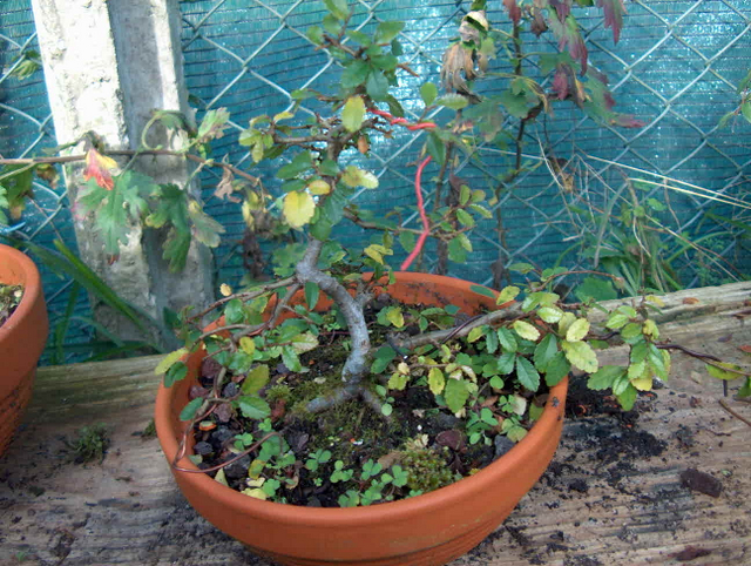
The distance between the lens and the pot rim at x=377, y=509 is 59.1 centimetres.
The distance between the lens and the surface at x=32, y=484 is 75.8 centimetres.
The distance between the lens and the surface at x=418, y=477 is 65.6 centimetres.
The distance between the lens and the surface at x=291, y=469 is 67.4 centimetres.
The distance between the lens and the surface at x=34, y=423 is 83.2 centimetres.
The vector from the surface at x=291, y=469 to the pot rim at x=377, y=509 has a length of 10.1 centimetres.
